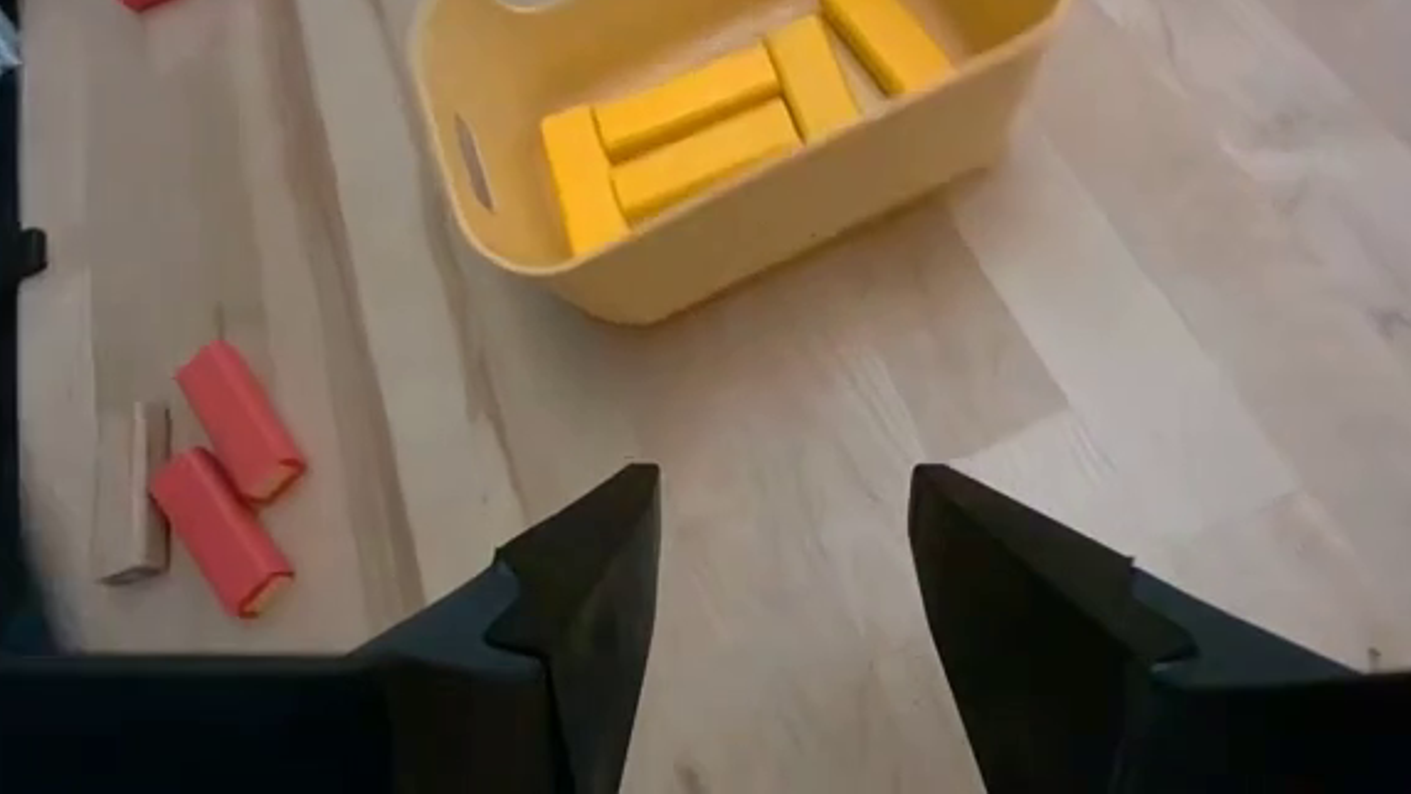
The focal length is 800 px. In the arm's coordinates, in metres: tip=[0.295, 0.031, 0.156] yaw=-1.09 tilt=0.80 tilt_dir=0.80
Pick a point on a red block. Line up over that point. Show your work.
Red block: at (245, 563)
Spot straight below the gripper: (902, 595)
Error right in the image ≈ -0.240 m
Error up in the image ≈ 0.014 m
Image right, in the arm's axes = (cos(yaw), sin(yaw)) = (cos(-1.09), sin(-1.09)) = (0.462, -0.887)
Image up, in the arm's axes = (-sin(yaw), cos(yaw)) = (0.887, 0.462)
Move = error right × image right + error up × image up = -0.240 × (0.462, -0.887) + 0.014 × (0.887, 0.462) = (-0.098, 0.219) m
Goal = tip + move = (0.295, 0.031) + (-0.098, 0.219) = (0.197, 0.250) m
Length of the move = √((-0.098)² + 0.219²) = 0.240 m
Lined up before the move (within 0.02 m)? 0.240 ≥ 0.02, so no
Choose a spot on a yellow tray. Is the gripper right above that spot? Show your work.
Yellow tray: at (511, 65)
Spot straight below the gripper: (902, 595)
Error right in the image ≈ -0.133 m
Error up in the image ≈ 0.202 m
Image right, in the arm's axes = (cos(yaw), sin(yaw)) = (cos(-1.09), sin(-1.09)) = (0.462, -0.887)
Image up, in the arm's axes = (-sin(yaw), cos(yaw)) = (0.887, 0.462)
Move = error right × image right + error up × image up = -0.133 × (0.462, -0.887) + 0.202 × (0.887, 0.462) = (0.118, 0.211) m
Goal = tip + move = (0.295, 0.031) + (0.118, 0.211) = (0.413, 0.242) m
Length of the move = √(0.118² + 0.211²) = 0.242 m
Lined up (within 0.02 m)? 0.242 ≥ 0.02, so no
